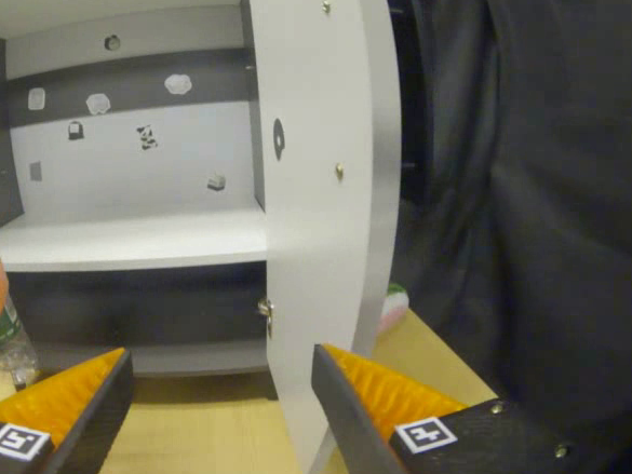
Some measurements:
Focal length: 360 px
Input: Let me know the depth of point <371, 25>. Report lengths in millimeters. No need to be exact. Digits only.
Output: 124
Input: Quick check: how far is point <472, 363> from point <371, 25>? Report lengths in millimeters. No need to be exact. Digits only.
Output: 1223
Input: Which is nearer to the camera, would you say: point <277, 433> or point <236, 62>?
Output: point <277, 433>
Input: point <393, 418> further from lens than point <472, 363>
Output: Nope
